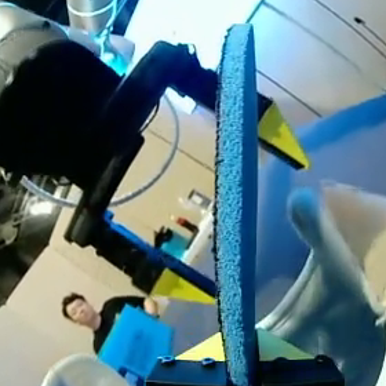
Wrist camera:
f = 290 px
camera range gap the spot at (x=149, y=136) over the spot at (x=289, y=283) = 1.96 m
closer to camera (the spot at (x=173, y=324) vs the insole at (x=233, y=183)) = the insole at (x=233, y=183)
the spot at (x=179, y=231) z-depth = 2.15 m
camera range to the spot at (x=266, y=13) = 1.85 m
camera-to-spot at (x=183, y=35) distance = 1.53 m
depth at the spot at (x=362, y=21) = 1.74 m
